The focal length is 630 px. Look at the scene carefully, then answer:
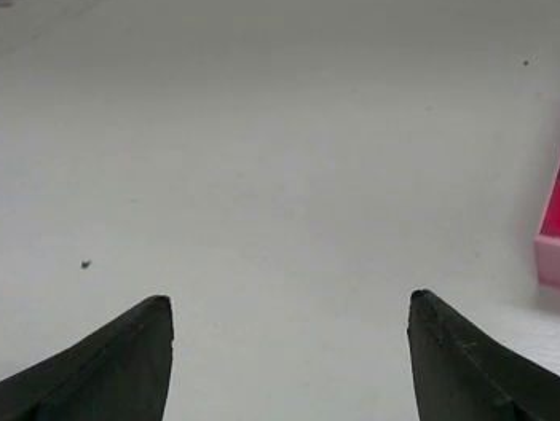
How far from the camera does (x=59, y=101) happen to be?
2.325ft

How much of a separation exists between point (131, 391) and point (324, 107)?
1.531 feet

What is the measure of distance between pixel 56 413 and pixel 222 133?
520 mm

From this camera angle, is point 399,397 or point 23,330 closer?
point 399,397

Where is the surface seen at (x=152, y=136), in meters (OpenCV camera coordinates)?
(-0.125, -0.072, 0.627)

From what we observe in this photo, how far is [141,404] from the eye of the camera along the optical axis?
122 millimetres

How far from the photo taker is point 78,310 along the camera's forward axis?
1.837 ft

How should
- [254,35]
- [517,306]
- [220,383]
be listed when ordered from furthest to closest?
1. [254,35]
2. [220,383]
3. [517,306]

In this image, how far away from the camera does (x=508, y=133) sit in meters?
0.480

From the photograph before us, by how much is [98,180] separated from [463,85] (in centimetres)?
35.5

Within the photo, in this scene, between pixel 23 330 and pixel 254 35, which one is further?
pixel 254 35

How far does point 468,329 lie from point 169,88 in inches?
22.62

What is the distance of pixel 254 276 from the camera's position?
1.663 ft

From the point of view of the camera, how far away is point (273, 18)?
2.103 feet

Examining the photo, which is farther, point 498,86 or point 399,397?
point 498,86

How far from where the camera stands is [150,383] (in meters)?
0.129

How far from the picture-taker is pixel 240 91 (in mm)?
611

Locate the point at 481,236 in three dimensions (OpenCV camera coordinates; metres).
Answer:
(0.146, 0.019, 0.450)

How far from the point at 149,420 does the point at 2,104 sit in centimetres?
70.8

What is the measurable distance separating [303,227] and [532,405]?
433 mm

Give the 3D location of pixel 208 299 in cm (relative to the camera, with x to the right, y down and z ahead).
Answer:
(-5.8, 7.2, 51.4)

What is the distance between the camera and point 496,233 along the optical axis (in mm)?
446

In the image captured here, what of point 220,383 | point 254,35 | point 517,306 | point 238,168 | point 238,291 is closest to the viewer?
point 517,306
